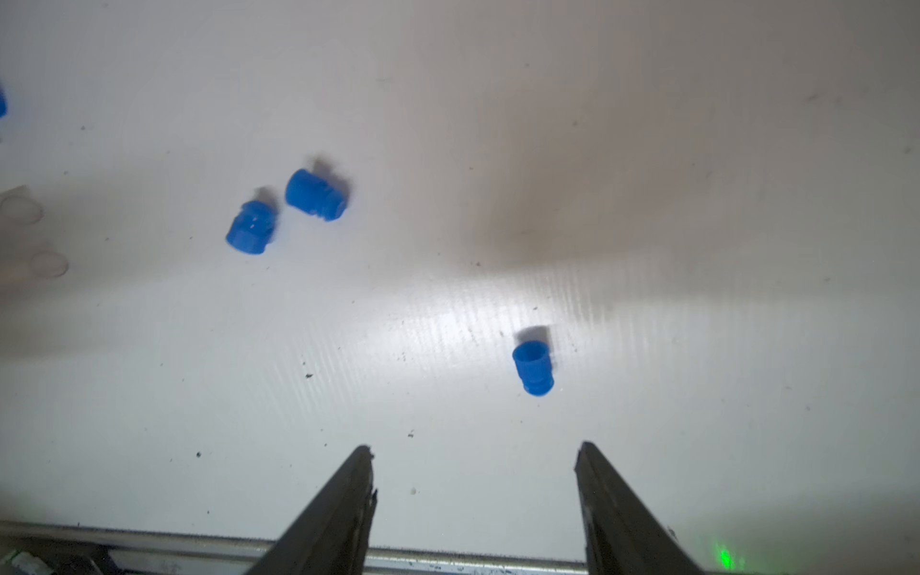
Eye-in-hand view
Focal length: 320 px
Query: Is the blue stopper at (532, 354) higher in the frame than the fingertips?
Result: Yes.
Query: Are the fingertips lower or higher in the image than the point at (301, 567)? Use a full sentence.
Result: The fingertips are higher in the image.
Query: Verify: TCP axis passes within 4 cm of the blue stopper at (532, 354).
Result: Yes
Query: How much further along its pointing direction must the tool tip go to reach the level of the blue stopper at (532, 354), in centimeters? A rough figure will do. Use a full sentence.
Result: The gripper's remaining advance to be level with the blue stopper at (532, 354) is 5 cm.
